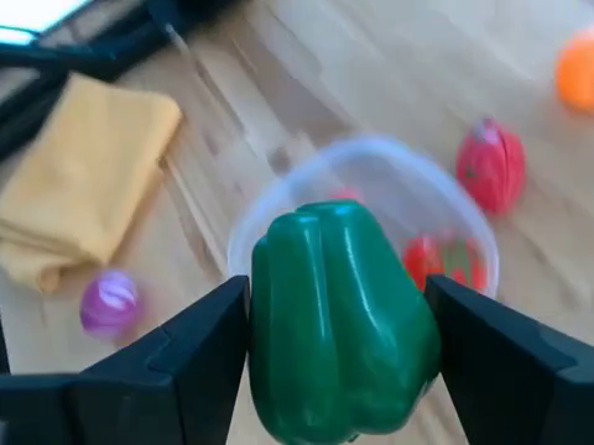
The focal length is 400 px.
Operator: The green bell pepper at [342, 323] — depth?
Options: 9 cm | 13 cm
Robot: 9 cm
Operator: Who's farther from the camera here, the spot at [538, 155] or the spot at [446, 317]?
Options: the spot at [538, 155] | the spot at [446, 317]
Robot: the spot at [538, 155]
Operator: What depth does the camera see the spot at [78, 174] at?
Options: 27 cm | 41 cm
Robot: 41 cm
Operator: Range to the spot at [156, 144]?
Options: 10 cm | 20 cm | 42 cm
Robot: 42 cm
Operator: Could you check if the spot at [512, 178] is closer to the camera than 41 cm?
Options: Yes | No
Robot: Yes
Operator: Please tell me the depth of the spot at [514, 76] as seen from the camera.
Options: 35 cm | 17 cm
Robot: 35 cm
